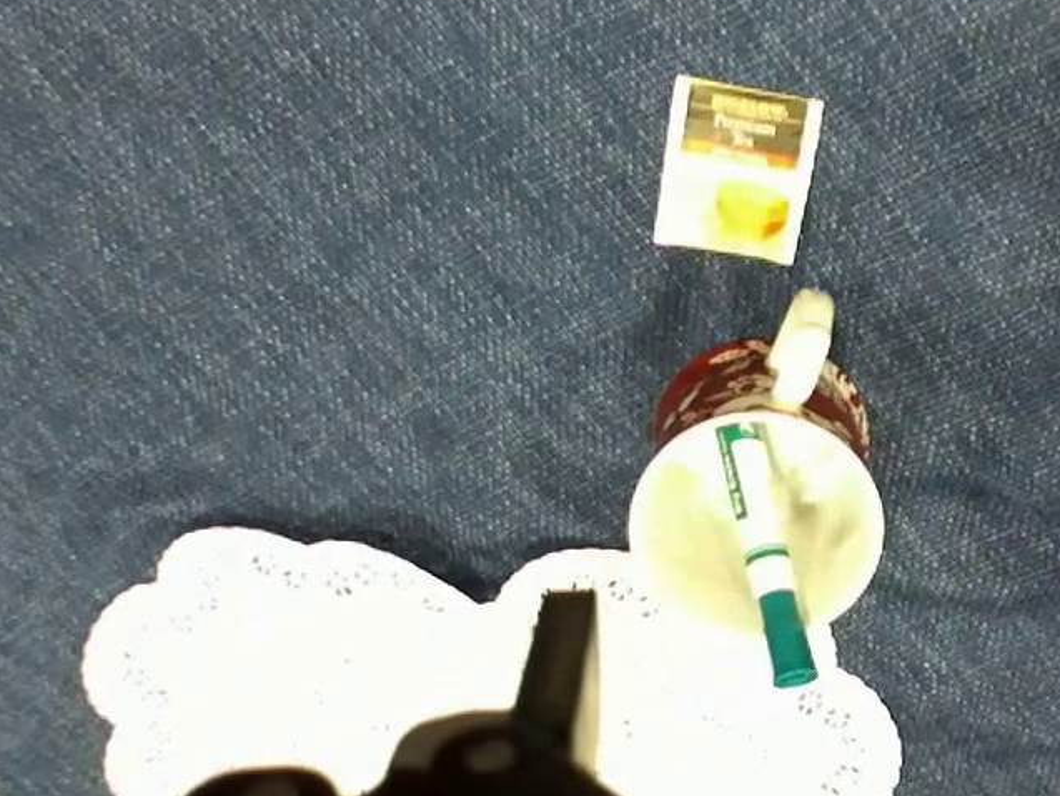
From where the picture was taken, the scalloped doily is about 586 mm away.
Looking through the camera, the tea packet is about 476 mm away.
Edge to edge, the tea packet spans 57 mm.
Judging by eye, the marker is 468 mm from the camera.
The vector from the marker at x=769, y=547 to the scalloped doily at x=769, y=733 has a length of 151 mm.
